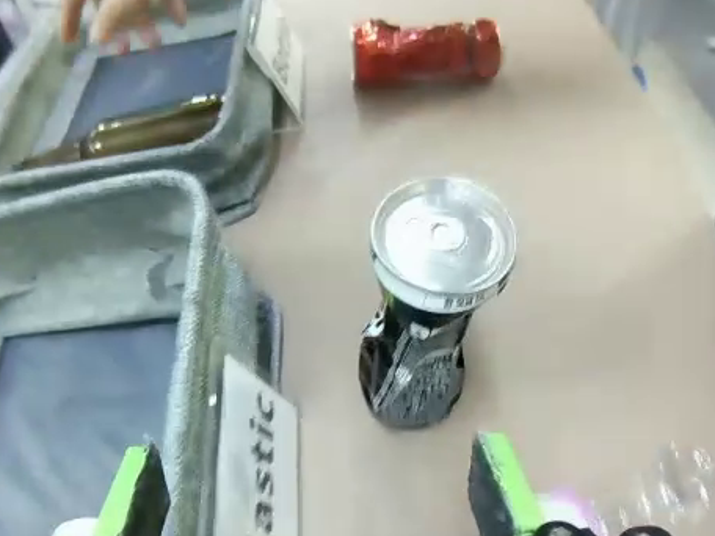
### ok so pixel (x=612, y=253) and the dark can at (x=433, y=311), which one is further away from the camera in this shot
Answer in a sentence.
Of pixel (x=612, y=253) and the dark can at (x=433, y=311), the more remote from the camera is pixel (x=612, y=253).

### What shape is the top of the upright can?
The top of the upright can is round.

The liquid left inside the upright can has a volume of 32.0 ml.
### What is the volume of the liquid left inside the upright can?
The volume of the liquid left inside the upright can is 32.0 ml.

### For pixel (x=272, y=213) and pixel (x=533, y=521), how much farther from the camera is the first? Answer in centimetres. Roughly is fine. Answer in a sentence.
The depth of pixel (x=272, y=213) exceeds that of pixel (x=533, y=521) by 29 cm.

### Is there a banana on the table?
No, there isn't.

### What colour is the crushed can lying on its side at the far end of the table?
The can lying on its side is red.

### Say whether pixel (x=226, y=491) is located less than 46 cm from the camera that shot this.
Yes.

